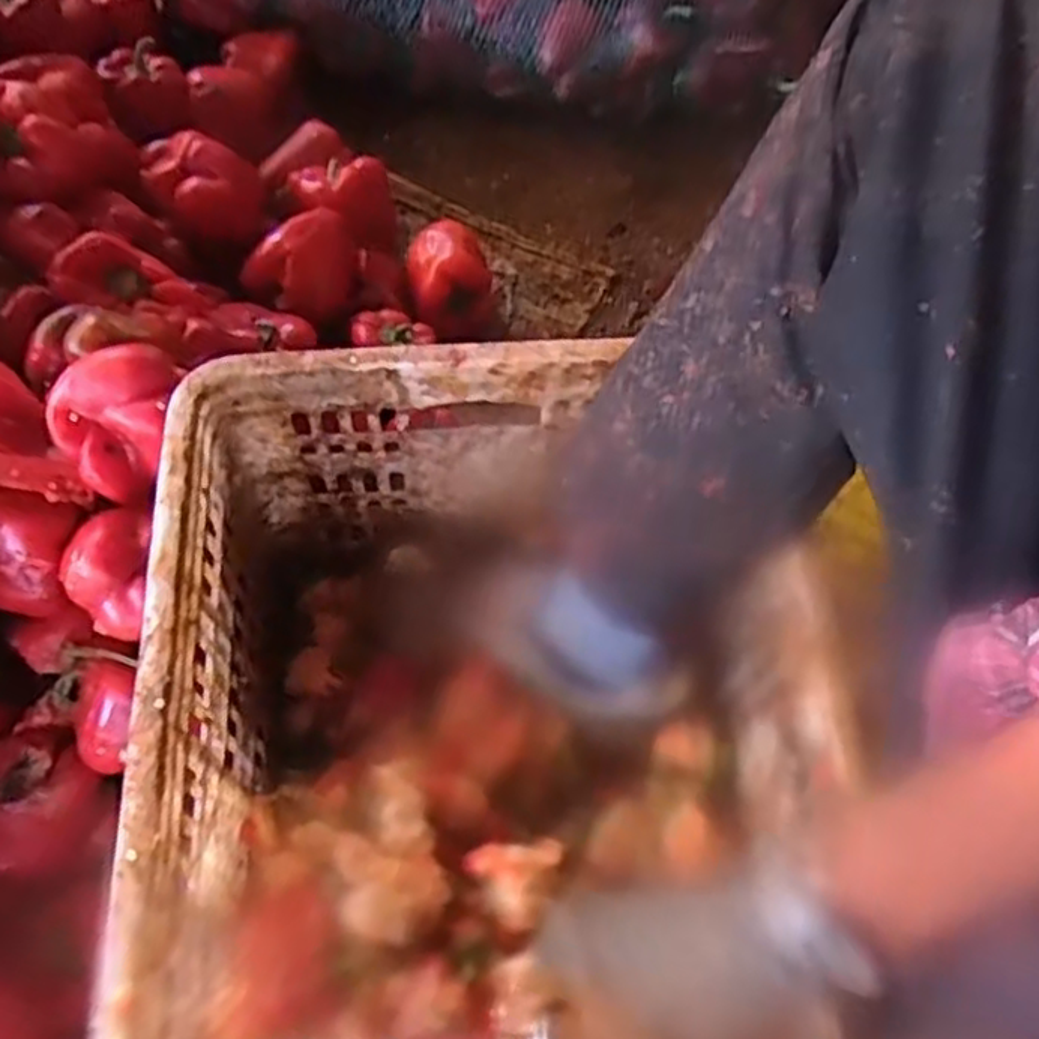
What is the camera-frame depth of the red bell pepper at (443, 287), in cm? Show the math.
Opposite edges: (449, 218), (449, 340)
True size across the view ~ 10.2 cm
Size in pixels = 340 - 218 = 122 px
Focal length ~ 950 px
Depth = focal length * true size / size in pixels = 950 * 10.2 / 122 = 79.4 cm
